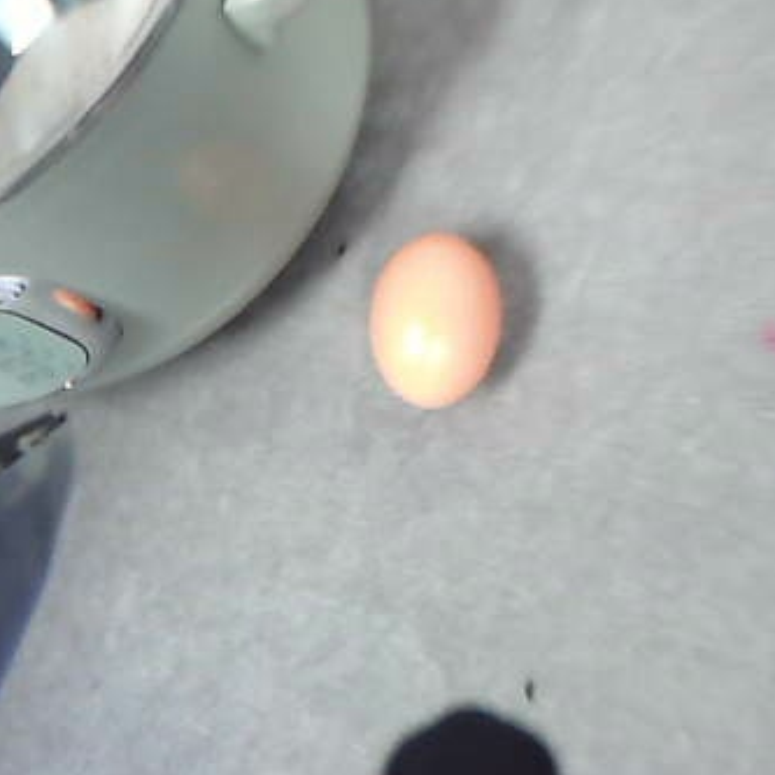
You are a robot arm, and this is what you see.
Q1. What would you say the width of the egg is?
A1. Close to 4.4 centimeters.

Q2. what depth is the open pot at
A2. Approximately 31.2 centimeters.

